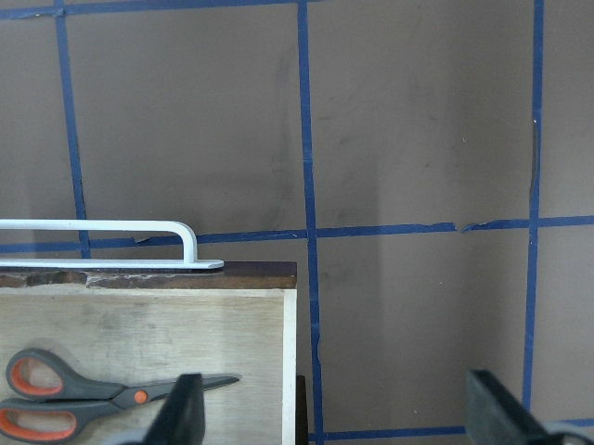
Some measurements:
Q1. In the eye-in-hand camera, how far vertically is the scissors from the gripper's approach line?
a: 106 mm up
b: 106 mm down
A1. b

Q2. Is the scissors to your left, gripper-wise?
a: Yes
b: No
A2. a

